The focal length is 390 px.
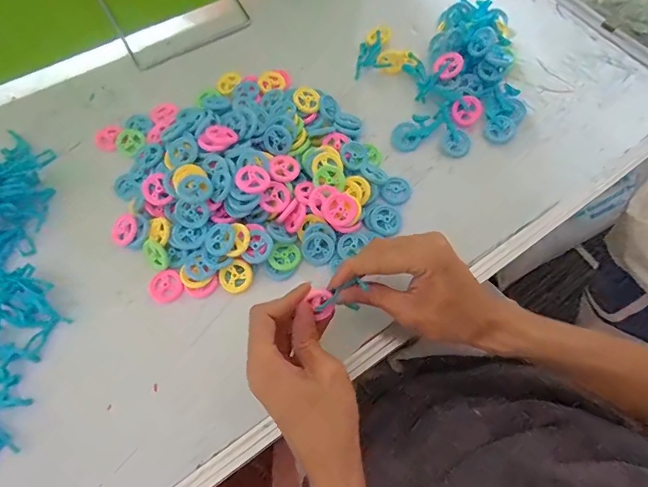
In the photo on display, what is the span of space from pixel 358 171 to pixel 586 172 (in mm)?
229

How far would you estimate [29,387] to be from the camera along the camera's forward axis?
0.322 metres

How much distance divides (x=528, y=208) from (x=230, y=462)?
0.361 m

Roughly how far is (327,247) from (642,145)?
0.336 metres

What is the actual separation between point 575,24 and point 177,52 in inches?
18.85

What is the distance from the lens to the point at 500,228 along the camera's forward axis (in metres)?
0.413

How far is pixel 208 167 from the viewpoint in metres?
0.366

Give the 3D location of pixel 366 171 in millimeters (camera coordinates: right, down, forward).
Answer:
(41, -70, 381)

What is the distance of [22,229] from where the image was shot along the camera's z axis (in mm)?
364

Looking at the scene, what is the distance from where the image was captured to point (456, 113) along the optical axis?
40.8 centimetres

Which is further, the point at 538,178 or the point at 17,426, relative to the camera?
the point at 538,178

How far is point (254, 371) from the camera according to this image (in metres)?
0.252

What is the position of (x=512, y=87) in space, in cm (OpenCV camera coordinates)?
(20.1, -16.6, 41.6)

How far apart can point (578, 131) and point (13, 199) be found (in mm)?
557

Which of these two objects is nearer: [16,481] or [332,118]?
[16,481]

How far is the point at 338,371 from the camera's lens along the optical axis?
26.6 centimetres

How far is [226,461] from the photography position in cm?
30.4

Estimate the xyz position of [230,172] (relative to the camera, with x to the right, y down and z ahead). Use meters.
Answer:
(-0.084, -0.064, 0.352)

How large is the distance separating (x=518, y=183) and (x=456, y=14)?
0.204 m

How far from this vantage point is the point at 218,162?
1.182 ft

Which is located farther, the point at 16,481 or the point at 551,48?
the point at 551,48

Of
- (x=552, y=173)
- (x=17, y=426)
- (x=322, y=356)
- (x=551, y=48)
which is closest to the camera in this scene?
(x=322, y=356)

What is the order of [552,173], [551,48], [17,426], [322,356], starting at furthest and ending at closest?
1. [551,48]
2. [552,173]
3. [17,426]
4. [322,356]
